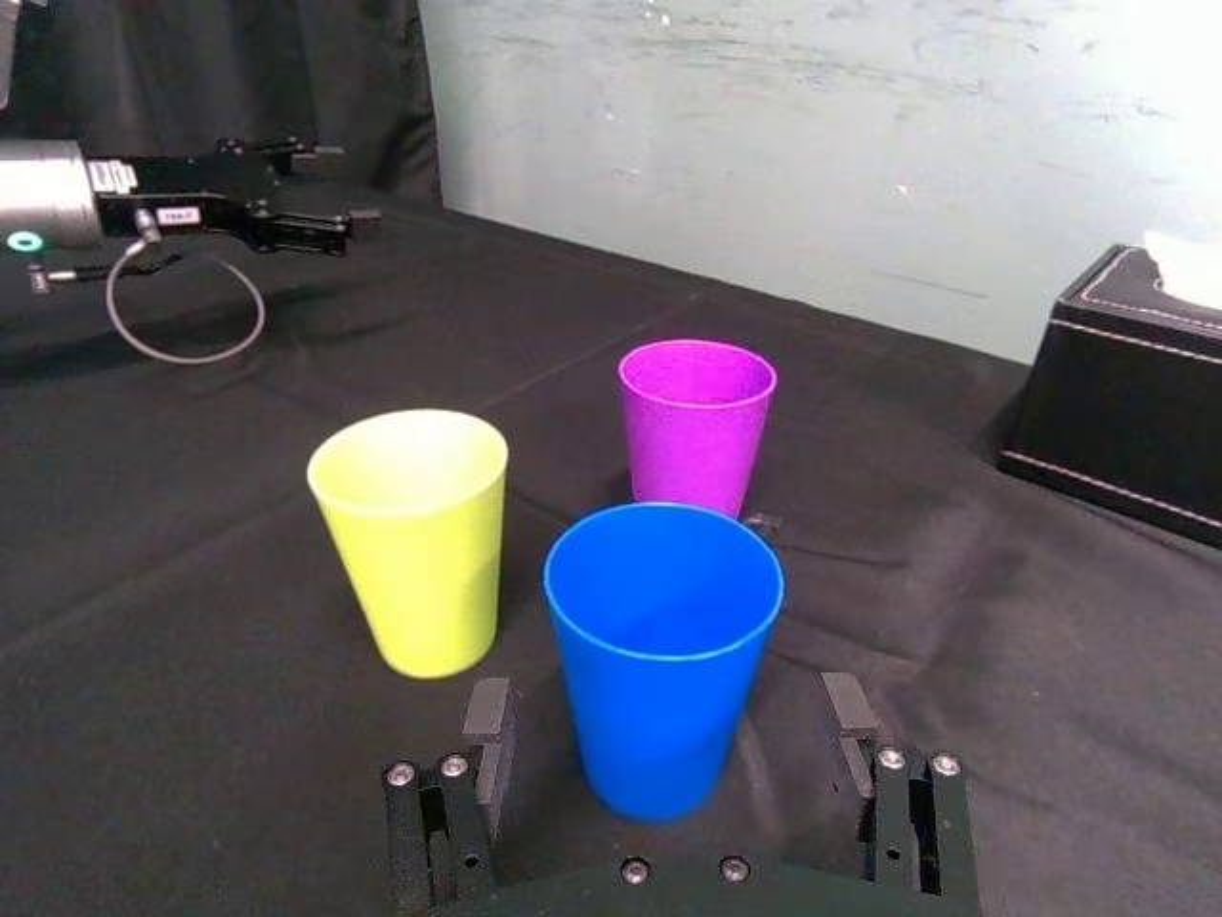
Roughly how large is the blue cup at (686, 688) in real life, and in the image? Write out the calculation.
True size ≈ 9.2 cm
Edges: (647, 502), (709, 795)
Apparent size = √((709 - 647)² + (795 - 502)²) = 299 px
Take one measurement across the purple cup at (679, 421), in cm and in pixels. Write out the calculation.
True size ≈ 5.4 cm
Edges: (625, 413), (761, 435)
Apparent size = √((761 - 625)² + (435 - 413)²) = 138 px
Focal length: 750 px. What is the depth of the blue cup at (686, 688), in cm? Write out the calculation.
Depth = focal length × true size / apparent size = 750 × 9.2 / 299 = 23.1 cm
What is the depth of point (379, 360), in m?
0.497
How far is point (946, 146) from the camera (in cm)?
71.8
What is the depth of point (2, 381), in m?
0.459
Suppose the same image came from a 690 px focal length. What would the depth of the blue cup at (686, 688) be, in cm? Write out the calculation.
Depth = focal length × true size / apparent size = 690 × 9.2 / 299 = 21.2 cm
